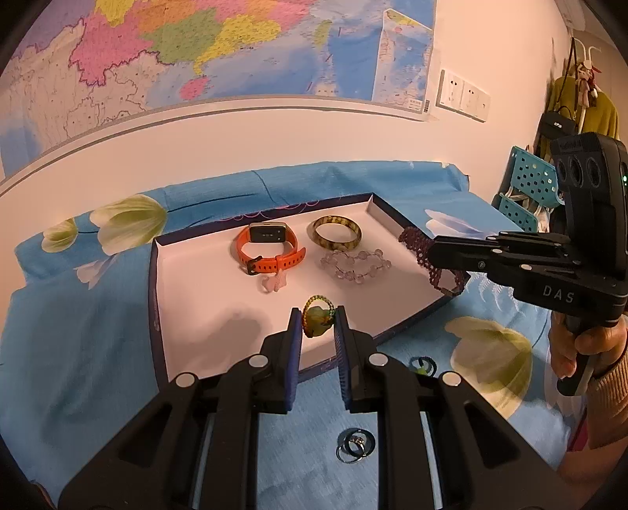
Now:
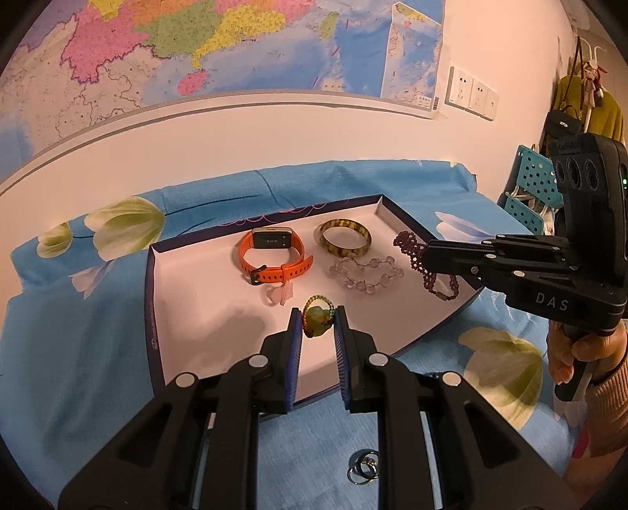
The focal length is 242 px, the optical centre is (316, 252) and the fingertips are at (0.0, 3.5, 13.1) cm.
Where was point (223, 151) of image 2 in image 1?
[223, 152]
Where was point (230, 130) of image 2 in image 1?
[229, 132]
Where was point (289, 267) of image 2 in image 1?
[282, 258]
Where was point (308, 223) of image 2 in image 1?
[302, 219]
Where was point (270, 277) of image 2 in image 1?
[265, 267]
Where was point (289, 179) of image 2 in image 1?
[285, 179]
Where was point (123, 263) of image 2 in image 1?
[126, 256]
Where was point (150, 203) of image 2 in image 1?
[154, 201]
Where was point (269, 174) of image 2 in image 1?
[266, 174]
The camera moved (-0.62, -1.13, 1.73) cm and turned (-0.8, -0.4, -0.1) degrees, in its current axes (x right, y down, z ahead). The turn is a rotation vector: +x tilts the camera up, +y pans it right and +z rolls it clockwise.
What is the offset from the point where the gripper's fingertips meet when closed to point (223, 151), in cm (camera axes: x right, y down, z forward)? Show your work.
In image 1: (223, 152)
Lens distortion: too large to triangulate
Estimated depth ≈ 28.0 cm
Right of the camera ≈ -12.1 cm
Down from the camera ≈ -13.3 cm
From the fingertips = (right, down, depth) - fingertips = (-12.1, -13.3, 28.0) - (0.0, 3.5, 13.1) = (-12.1, -16.8, 14.9) cm
Between the fingers? no
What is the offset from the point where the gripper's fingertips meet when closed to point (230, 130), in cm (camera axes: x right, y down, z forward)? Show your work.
In image 1: (229, 132)
Lens distortion: too large to triangulate
Estimated depth ≈ 26.7 cm
Right of the camera ≈ -10.9 cm
Down from the camera ≈ -15.7 cm
From the fingertips = (right, down, depth) - fingertips = (-10.9, -15.7, 26.7) - (0.0, 3.5, 13.1) = (-10.9, -19.2, 13.6) cm
Between the fingers? no
